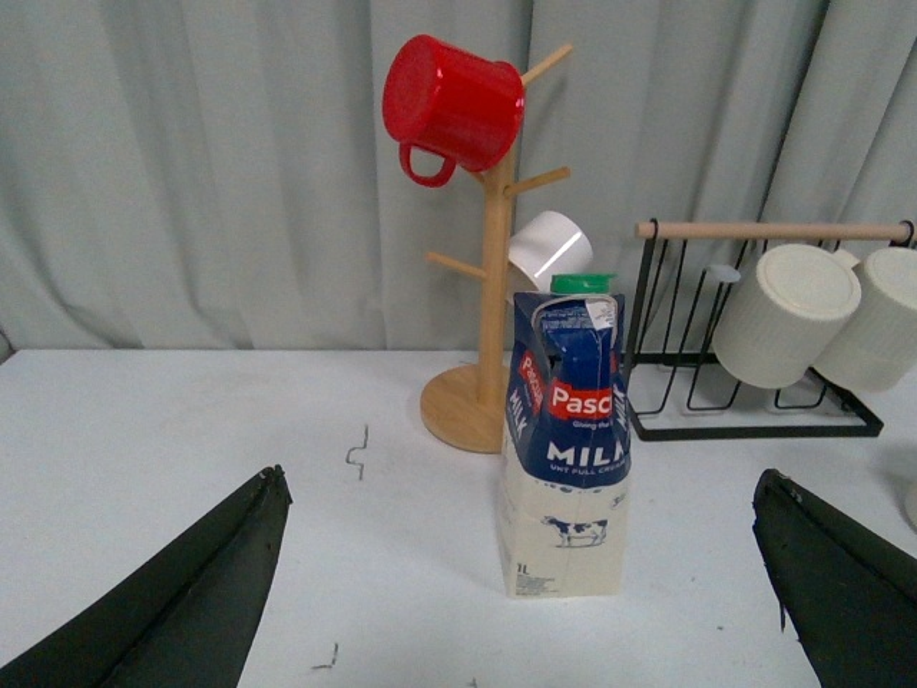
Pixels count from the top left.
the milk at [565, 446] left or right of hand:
right
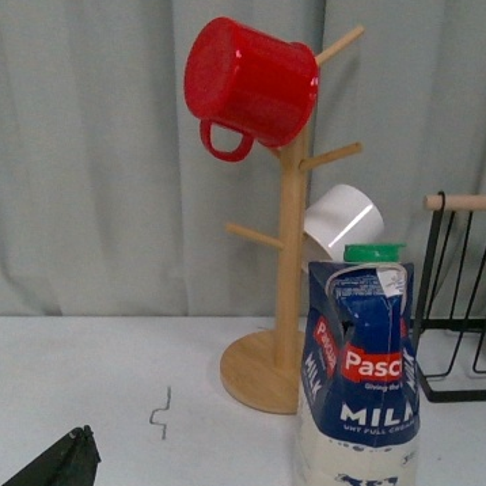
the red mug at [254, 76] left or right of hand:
left
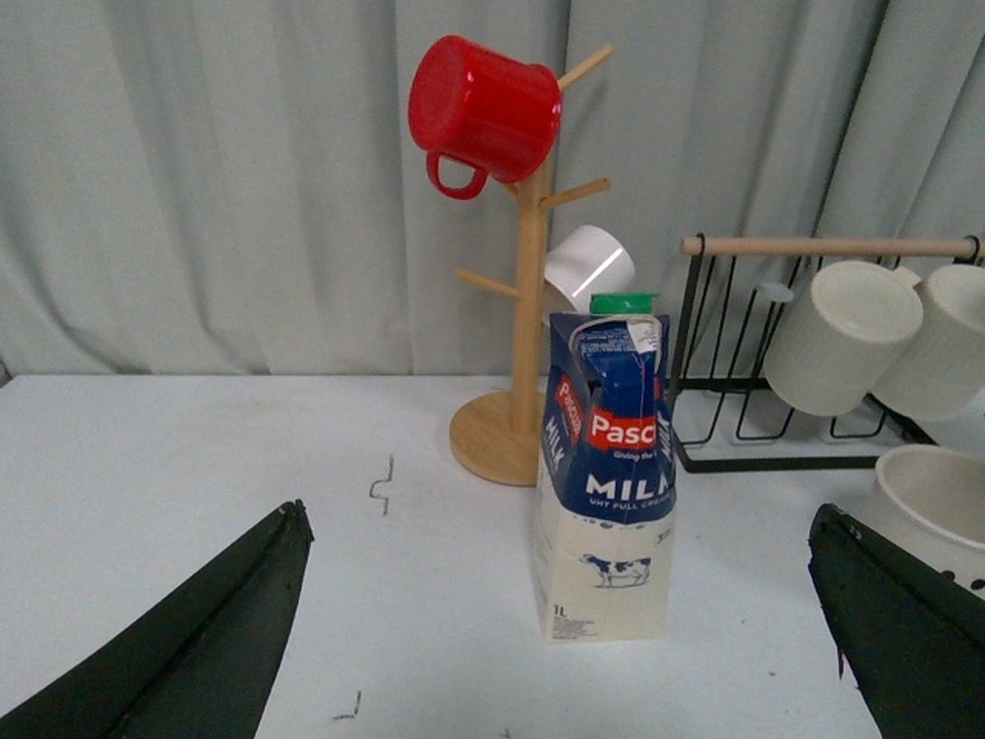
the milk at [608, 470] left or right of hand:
right
